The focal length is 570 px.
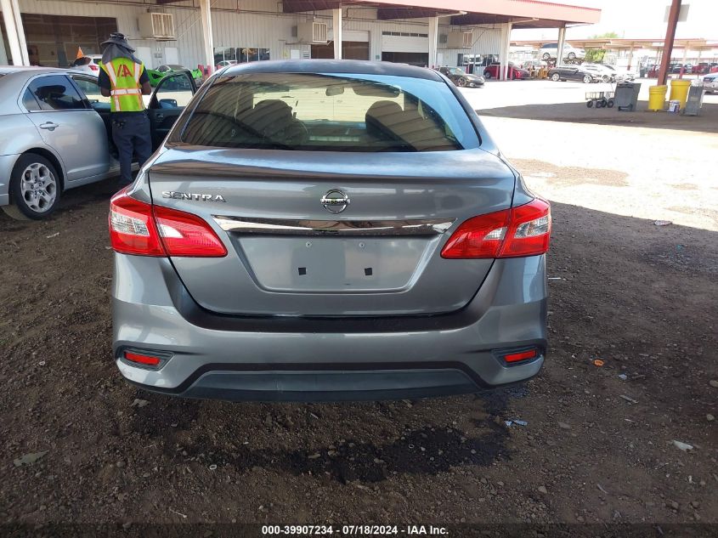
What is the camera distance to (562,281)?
4.68m

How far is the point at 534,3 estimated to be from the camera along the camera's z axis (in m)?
44.2

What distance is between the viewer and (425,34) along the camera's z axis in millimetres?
45156

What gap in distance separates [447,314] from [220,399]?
36.4 inches

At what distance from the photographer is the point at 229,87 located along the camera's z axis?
3.20 metres

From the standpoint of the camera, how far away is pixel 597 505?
2309mm

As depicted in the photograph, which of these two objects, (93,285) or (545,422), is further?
(93,285)

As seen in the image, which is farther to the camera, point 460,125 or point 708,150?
point 708,150

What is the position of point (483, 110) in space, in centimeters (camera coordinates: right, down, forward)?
(465, -591, 2131)

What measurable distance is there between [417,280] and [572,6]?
53836 millimetres

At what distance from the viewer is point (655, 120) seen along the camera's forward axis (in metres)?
17.5

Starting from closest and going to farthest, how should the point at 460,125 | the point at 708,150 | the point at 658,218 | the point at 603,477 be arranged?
1. the point at 603,477
2. the point at 460,125
3. the point at 658,218
4. the point at 708,150

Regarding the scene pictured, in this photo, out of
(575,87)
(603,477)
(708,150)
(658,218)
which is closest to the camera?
(603,477)

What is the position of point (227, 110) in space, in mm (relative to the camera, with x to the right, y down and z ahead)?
(-681, -822, 2963)

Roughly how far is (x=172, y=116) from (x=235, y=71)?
16.3 ft

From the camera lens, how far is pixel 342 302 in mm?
2127

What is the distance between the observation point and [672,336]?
379 centimetres

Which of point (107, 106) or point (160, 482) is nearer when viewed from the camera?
point (160, 482)

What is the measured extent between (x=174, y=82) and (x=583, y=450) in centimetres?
903

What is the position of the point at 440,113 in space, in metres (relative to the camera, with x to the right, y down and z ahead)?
(0.43, -0.82, 3.01)

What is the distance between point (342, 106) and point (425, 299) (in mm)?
1780

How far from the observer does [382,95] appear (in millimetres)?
3139

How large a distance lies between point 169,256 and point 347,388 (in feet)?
2.70
